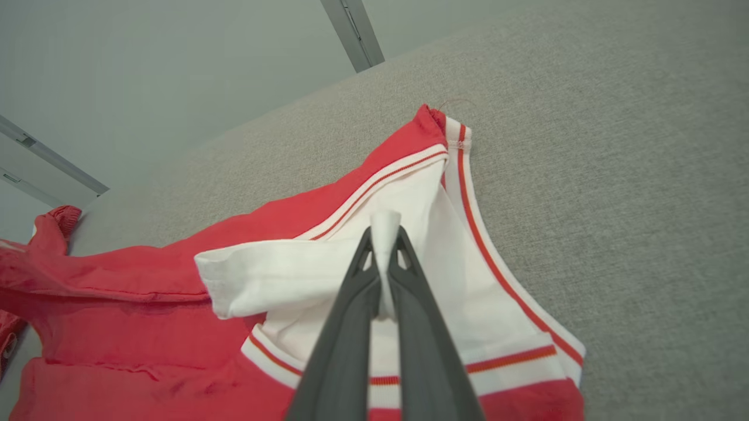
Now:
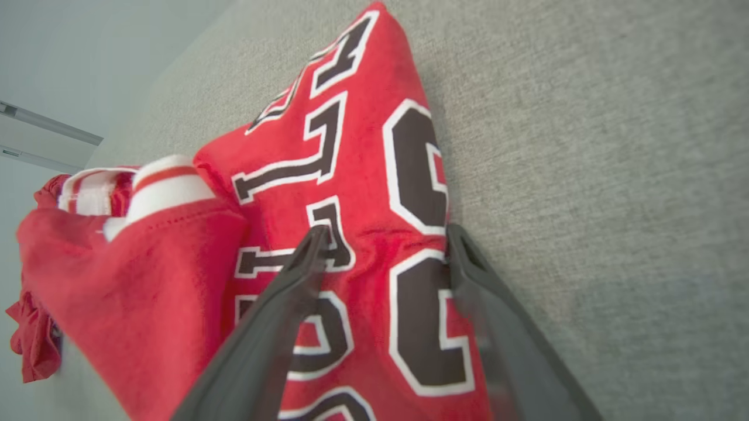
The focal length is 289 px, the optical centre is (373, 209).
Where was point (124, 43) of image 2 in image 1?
[164, 114]
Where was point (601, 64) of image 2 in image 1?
[506, 185]
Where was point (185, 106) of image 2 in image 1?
[227, 171]
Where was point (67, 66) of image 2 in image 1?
[103, 119]
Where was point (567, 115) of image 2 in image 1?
[488, 208]
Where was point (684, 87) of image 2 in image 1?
[545, 200]
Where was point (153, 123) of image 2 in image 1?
[189, 178]
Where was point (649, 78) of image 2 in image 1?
[529, 194]
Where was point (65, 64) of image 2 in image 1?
[103, 117]
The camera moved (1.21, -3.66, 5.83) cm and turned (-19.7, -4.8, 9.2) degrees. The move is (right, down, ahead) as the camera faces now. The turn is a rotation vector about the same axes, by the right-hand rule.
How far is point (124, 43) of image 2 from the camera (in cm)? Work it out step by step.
Same point in image 1: (164, 114)
Lens distortion: too large to triangulate
Estimated depth ≈ 61.4 cm
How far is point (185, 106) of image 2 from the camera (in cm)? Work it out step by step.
Same point in image 1: (227, 171)
Lens distortion: small
Corrected for the turn = (227, 171) rotated by (19.7, 4.8, -9.2) degrees = (232, 90)
Disparity in x = 232 − 185 = 47 px
Pixels from centre = 232 − 373 = -141 px
Depth = (focal length × move right − pixels from centre × move ahead) ÷ disparity = (289 × 1.21 − (-141) × 5.83) ÷ 47 = (349.69 − (-822.03)) ÷ 47 = 1171.72 ÷ 47 = 24.9 cm
